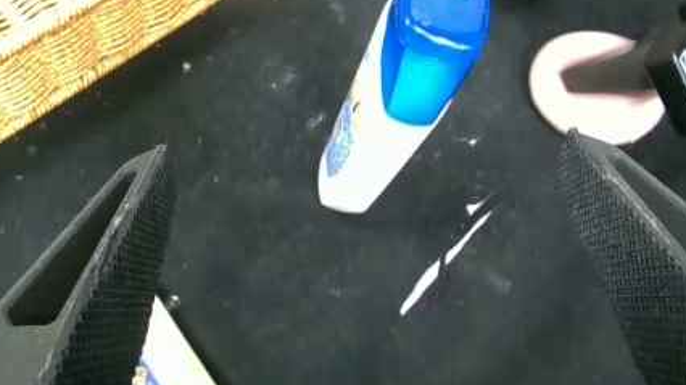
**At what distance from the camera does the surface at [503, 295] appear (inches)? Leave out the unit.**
12.6

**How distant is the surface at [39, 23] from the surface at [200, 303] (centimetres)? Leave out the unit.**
16.2

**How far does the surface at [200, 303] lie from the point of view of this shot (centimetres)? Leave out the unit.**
28.1

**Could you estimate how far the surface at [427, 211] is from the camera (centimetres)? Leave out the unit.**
32.7

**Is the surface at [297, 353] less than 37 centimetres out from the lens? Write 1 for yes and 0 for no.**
1

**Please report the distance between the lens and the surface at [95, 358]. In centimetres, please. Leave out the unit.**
7.7

